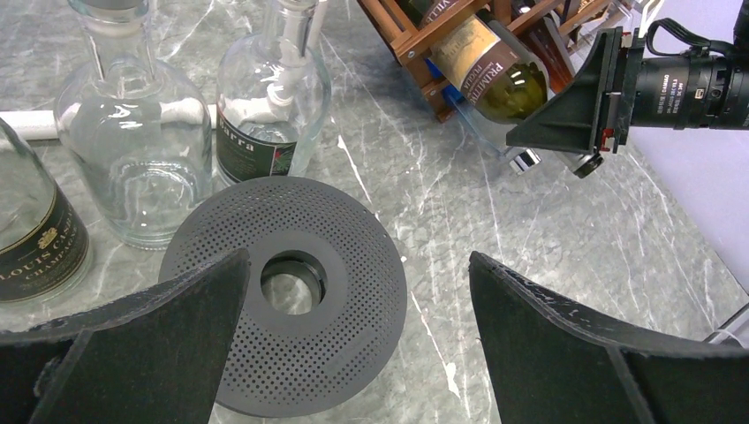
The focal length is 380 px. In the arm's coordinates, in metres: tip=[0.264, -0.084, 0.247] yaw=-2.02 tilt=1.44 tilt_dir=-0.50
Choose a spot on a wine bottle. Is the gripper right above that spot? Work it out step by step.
Wine bottle: pixel (45, 258)
Spot straight below the gripper: (289, 347)
Gap right in the picture: about -0.170 m
Gap up in the picture: about 0.041 m
Picture right, in the arm's axes = (cos(yaw), sin(yaw)) = (cos(-2.02), sin(-2.02)) = (-0.434, -0.901)
Picture up, in the arm's axes = (-sin(yaw), cos(yaw)) = (0.901, -0.434)
Move = gap right * picture right + gap up * picture up = -0.170 * (-0.434, -0.901) + 0.041 * (0.901, -0.434) = (0.111, 0.135) m
New position = tip + move = (0.264, -0.084) + (0.111, 0.135) = (0.375, 0.051) m
Distance to move = sqrt(0.111^2 + 0.135^2) = 0.175 m
Lined up (within 0.02 m)? 0.175 >= 0.02, so no
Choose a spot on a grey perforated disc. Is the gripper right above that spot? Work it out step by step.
Grey perforated disc: pixel (307, 357)
Spot straight below the gripper: (289, 347)
Gap right in the picture: about 0.014 m
Gap up in the picture: about -0.006 m
Picture right, in the arm's axes = (cos(yaw), sin(yaw)) = (cos(-2.02), sin(-2.02)) = (-0.434, -0.901)
Picture up, in the arm's axes = (-sin(yaw), cos(yaw)) = (0.901, -0.434)
Move = gap right * picture right + gap up * picture up = 0.014 * (-0.434, -0.901) + (-0.006) * (0.901, -0.434) = (-0.011, -0.010) m
New position = tip + move = (0.264, -0.084) + (-0.011, -0.010) = (0.253, -0.094) m
Distance to move = sqrt((-0.011)^2 + (-0.010)^2) = 0.015 m
Lined up (within 0.02 m)? 0.015 < 0.02, so yes
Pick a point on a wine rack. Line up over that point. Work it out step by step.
Wine rack: pixel (409, 40)
Spot straight below the gripper: (289, 347)
Gap right in the picture: about 0.061 m
Gap up in the picture: about 0.257 m
Picture right, in the arm's axes = (cos(yaw), sin(yaw)) = (cos(-2.02), sin(-2.02)) = (-0.434, -0.901)
Picture up, in the arm's axes = (-sin(yaw), cos(yaw)) = (0.901, -0.434)
Move = gap right * picture right + gap up * picture up = 0.061 * (-0.434, -0.901) + 0.257 * (0.901, -0.434) = (0.205, -0.166) m
New position = tip + move = (0.264, -0.084) + (0.205, -0.166) = (0.469, -0.250) m
Distance to move = sqrt(0.205^2 + (-0.166)^2) = 0.264 m
Already lined up (within 0.02 m)? 0.264 >= 0.02, so no
